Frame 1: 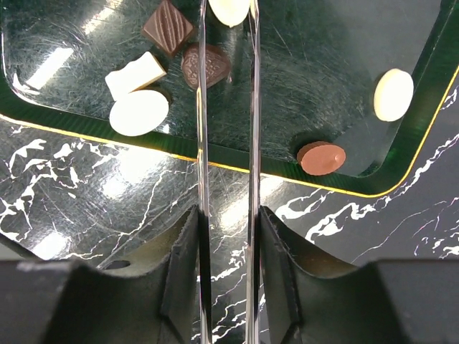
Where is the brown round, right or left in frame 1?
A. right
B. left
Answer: A. right
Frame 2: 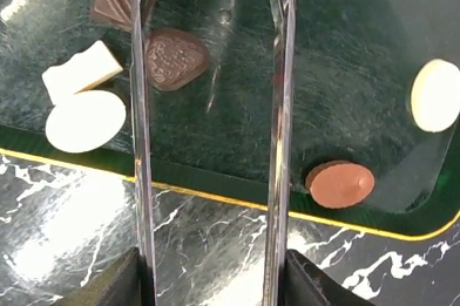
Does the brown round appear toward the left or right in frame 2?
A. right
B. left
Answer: A. right
